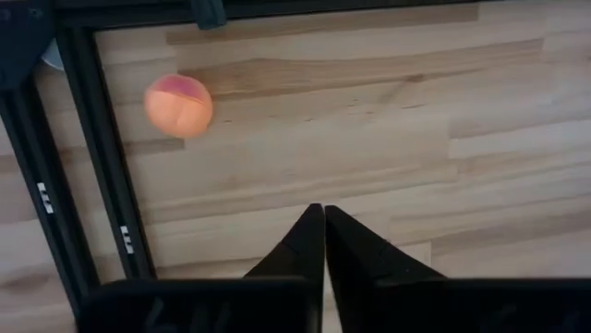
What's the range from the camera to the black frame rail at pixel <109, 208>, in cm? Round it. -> 27 cm
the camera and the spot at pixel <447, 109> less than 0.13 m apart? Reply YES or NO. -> NO
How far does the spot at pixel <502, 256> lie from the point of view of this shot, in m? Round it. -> 0.37 m
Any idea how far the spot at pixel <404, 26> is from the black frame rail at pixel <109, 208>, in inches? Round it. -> 13 in
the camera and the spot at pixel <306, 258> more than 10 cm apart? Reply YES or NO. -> NO
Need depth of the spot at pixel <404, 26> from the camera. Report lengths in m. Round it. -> 0.28 m
